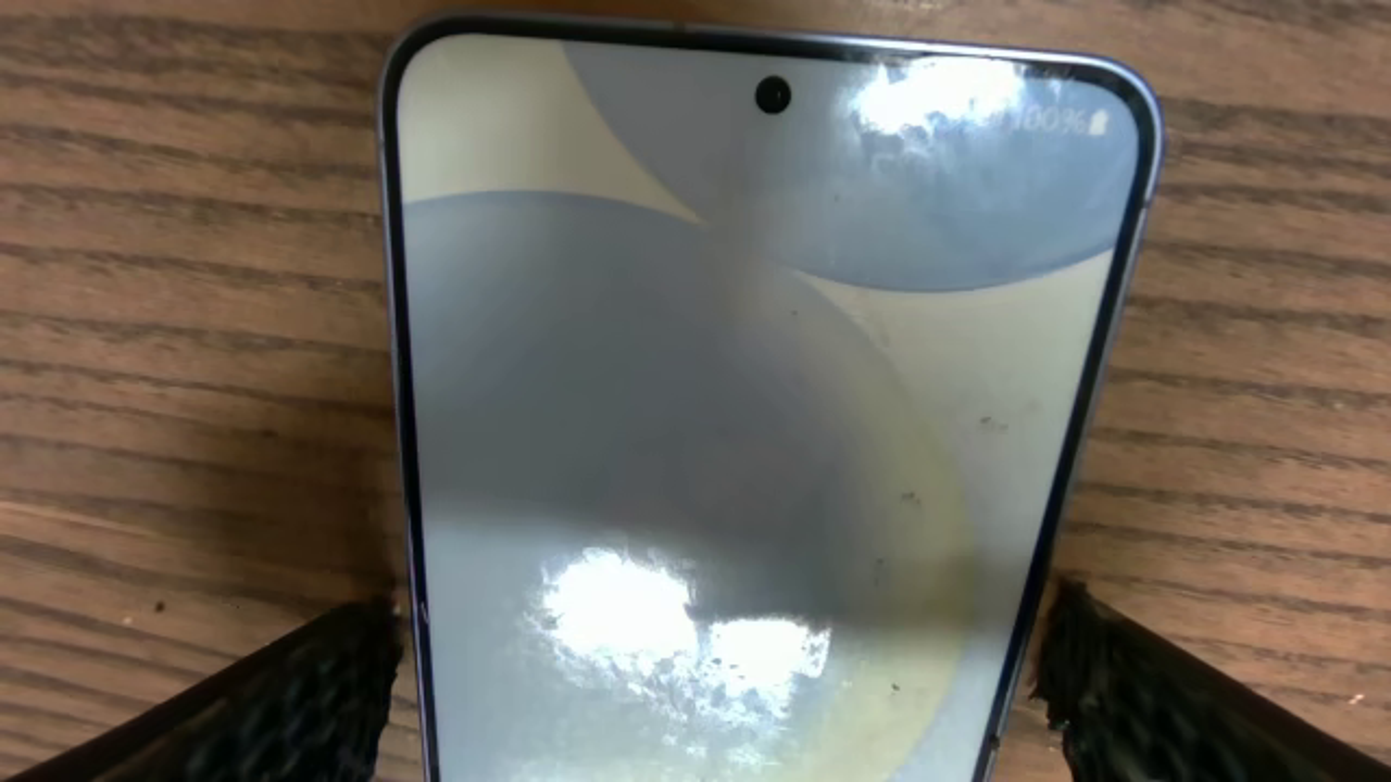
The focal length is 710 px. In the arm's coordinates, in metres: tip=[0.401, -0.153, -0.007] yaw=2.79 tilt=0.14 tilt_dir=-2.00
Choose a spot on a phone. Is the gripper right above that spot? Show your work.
Phone: pixel (761, 246)
Spot straight below the gripper: (690, 642)
Error right in the image ≈ 0.007 m
Error up in the image ≈ 0.053 m
Image right, in the arm's axes = (cos(yaw), sin(yaw)) = (cos(2.79), sin(2.79)) = (-0.939, 0.344)
Image up, in the arm's axes = (-sin(yaw), cos(yaw)) = (-0.344, -0.939)
Move = error right × image right + error up × image up = 0.007 × (-0.939, 0.344) + 0.053 × (-0.344, -0.939) = (-0.025, -0.047) m
Target = tip + move = (0.401, -0.153) + (-0.025, -0.047) = (0.376, -0.200) m
Distance to move = √((-0.025)² + (-0.047)²) = 0.053 m
Lined up (within 0.02 m)? 0.053 ≥ 0.02, so no
